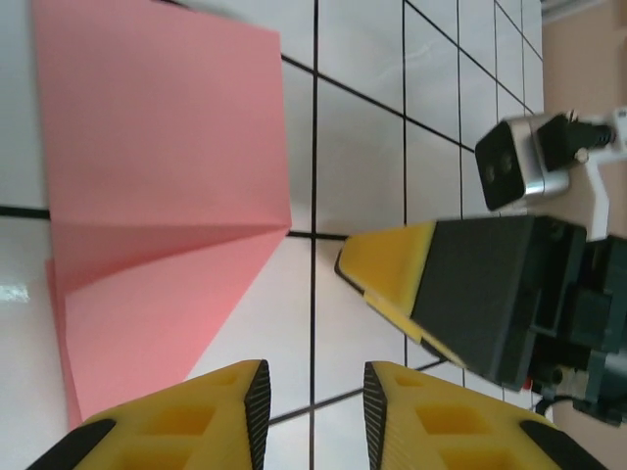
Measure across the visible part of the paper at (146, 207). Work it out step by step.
Real span ≈ 11.2 cm
Endpoints: (51, 213), (288, 199)
Span in the image = √((288 − 51)² + (213 − 199)²) = 237 px
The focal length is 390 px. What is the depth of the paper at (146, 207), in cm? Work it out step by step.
Depth = focal length × real span / span in the image = 390 × 11.2 / 237 = 18.4 cm
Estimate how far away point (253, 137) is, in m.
0.203
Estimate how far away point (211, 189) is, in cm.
18.4
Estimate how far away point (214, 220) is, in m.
0.185
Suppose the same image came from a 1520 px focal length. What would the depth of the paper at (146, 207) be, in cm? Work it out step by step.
Depth = focal length × real span / span in the image = 1520 × 11.2 / 237 = 71.8 cm
